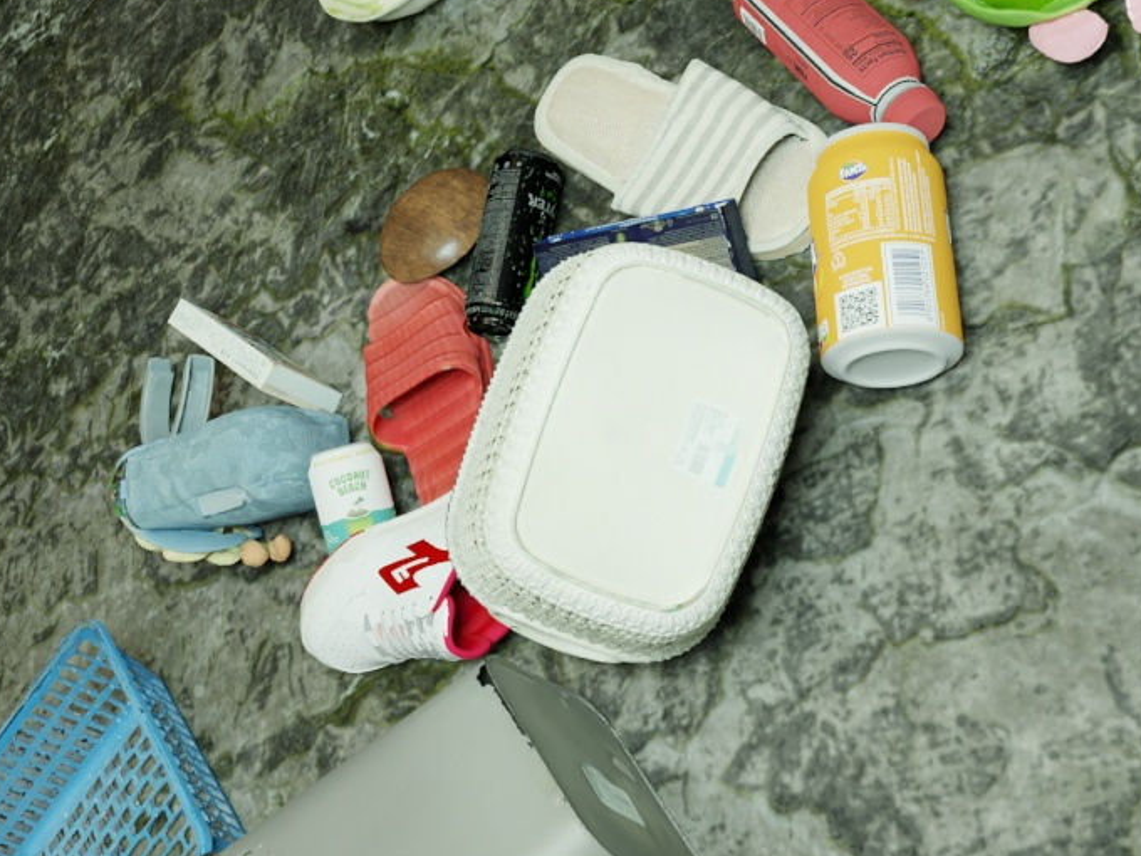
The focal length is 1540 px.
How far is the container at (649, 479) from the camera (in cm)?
89.3
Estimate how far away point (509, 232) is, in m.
1.09
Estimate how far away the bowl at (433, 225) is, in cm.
118.8
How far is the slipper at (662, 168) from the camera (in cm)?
105.7
